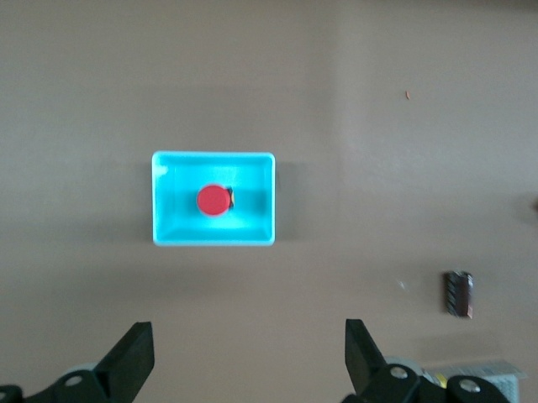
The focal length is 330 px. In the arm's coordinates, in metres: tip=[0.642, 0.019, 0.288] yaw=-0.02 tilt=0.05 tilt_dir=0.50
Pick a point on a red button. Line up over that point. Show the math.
Red button: at (213, 201)
Where the gripper would land: (254, 245)
Error right in the image ≈ -0.045 m
Error up in the image ≈ 0.055 m
Image right, in the arm's axes = (cos(yaw), sin(yaw)) = (cos(-0.02), sin(-0.02)) = (1.000, -0.020)
Image up, in the arm's axes = (-sin(yaw), cos(yaw)) = (0.020, 1.000)
Move = error right · image right + error up · image up = -0.045 · (1.000, -0.020) + 0.055 · (0.020, 1.000) = (-0.044, 0.056) m
New position = tip + move = (0.642, 0.019) + (-0.044, 0.056) = (0.598, 0.075) m
Distance to move = √((-0.044)² + 0.056²) = 0.071 m
Lined up before moving (within 0.02 m)? 0.071 ≥ 0.02, so no
